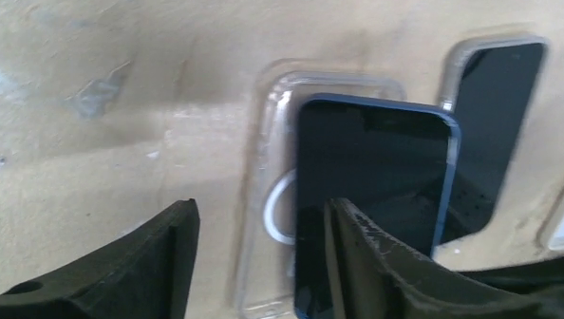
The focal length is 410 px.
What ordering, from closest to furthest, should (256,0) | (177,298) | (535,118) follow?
(177,298) < (256,0) < (535,118)

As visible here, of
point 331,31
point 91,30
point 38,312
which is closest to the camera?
point 38,312

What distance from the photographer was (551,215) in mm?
382

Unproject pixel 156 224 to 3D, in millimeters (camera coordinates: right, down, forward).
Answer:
(-35, 18, 113)

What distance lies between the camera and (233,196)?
205 mm

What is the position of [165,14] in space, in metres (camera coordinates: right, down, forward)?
(-0.044, -0.054, 0.150)

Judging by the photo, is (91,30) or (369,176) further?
(369,176)

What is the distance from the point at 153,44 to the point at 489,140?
215 mm

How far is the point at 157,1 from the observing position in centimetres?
14.7

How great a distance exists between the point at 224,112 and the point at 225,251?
0.263ft

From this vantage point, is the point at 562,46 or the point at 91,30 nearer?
the point at 91,30

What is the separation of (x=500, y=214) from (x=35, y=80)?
340mm

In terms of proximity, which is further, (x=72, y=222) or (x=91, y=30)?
(x=72, y=222)

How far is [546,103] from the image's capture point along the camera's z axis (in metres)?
0.291

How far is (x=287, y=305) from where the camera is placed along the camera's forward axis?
26.5cm

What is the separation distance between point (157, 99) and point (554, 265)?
0.666 ft

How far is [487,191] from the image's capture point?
0.947 ft

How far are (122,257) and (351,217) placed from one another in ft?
0.204

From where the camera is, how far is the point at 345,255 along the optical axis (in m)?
0.120

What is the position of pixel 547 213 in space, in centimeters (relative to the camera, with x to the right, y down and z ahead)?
(24.5, 4.9, 37.6)

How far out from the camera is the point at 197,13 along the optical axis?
15.5cm

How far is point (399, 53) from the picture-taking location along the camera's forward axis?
20.8cm

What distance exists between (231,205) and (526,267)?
0.152 metres
